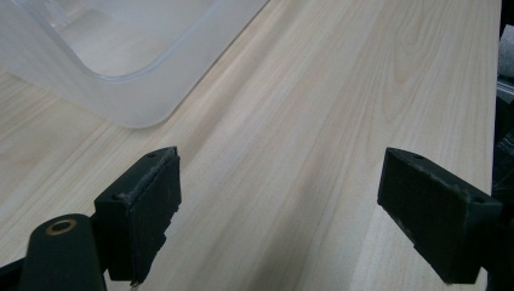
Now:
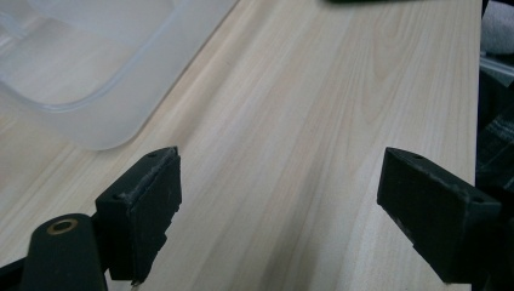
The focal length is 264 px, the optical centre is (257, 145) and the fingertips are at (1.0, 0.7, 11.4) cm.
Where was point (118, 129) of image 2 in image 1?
[155, 108]
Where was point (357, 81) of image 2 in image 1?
[378, 82]
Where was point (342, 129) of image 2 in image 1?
[363, 125]
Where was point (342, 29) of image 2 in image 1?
[364, 34]
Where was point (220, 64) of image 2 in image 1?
[247, 60]
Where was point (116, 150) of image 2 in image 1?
[149, 131]
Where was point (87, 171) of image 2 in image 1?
[121, 147]
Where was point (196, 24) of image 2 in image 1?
[230, 20]
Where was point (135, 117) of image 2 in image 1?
[170, 98]
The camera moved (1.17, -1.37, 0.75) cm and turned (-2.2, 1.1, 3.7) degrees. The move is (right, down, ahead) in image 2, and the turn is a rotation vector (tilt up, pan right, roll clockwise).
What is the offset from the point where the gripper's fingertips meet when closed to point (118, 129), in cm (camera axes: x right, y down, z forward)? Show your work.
In image 1: (155, 108)
Lens distortion: small
Corrected for the turn = (155, 108) rotated by (2.2, -1.1, -3.7) degrees = (146, 104)
Disparity in x = 146 − 118 = 28 px
Pixels from centre = 146 − 257 = -111 px
Depth = (focal length × move right − pixels from centre × move ahead) / disparity = (264 × 1.17 − (-111) × 0.75) / 28 = (308.88 − (-83.25)) / 28 = 392.13 / 28 = 14.0 cm
Right of the camera = (x − centre x) × depth / focal length = (118 − 257) × 14.0 / 264 = -7.4 cm
Down from the camera = (y − centre y) × depth / focal length = (129 − 145) × 14.0 / 264 = -0.8 cm
Offset = (right, down, depth) − fingertips = (-7.4, -0.8, 14.0) − (1.0, 0.7, 11.4) = (-8.4, -1.5, 2.6) cm
Between the fingers? no
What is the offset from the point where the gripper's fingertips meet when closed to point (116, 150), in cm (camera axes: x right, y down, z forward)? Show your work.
In image 1: (149, 131)
Lens distortion: small
Corrected for the turn = (149, 131) rotated by (2.2, -1.1, -3.7) degrees = (142, 128)
Disparity in x = 142 − 116 = 26 px
Pixels from centre = 142 − 257 = -115 px
Depth = (focal length × move right − pixels from centre × move ahead) / disparity = (264 × 1.17 − (-115) × 0.75) / 26 = (308.88 − (-86.25)) / 26 = 395.13 / 26 = 15.2 cm
Right of the camera = (x − centre x) × depth / focal length = (116 − 257) × 15.2 / 264 = -8.1 cm
Down from the camera = (y − centre y) × depth / focal length = (150 − 145) × 15.2 / 264 = 0.3 cm
Offset = (right, down, depth) − fingertips = (-8.1, 0.3, 15.2) − (1.0, 0.7, 11.4) = (-9.1, -0.4, 3.8) cm
Between the fingers? no
